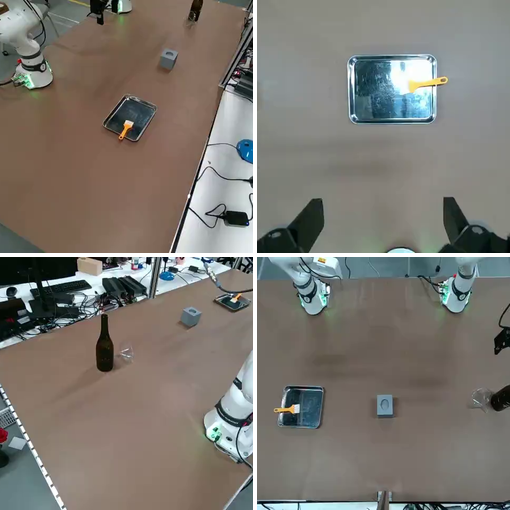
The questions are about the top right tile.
Q: How much further away from here is the point at column 397, row 126 than the point at column 452, row 241?
(A) 86.1 cm
(B) 52.9 cm
A: (B)
Q: How much further away from here is the point at column 366, row 32 than the point at column 488, row 234?
(A) 17.7 cm
(B) 30.6 cm
(C) 53.0 cm
A: (C)
Q: Let me know the depth of the tray near column 384, row 97.
(A) 63.6 cm
(B) 136.3 cm
(C) 291.9 cm
A: (A)
Q: How far from the camera would you say the point at column 292, row 122 is?
(A) 148.5 cm
(B) 326.5 cm
(C) 67.6 cm
A: (C)
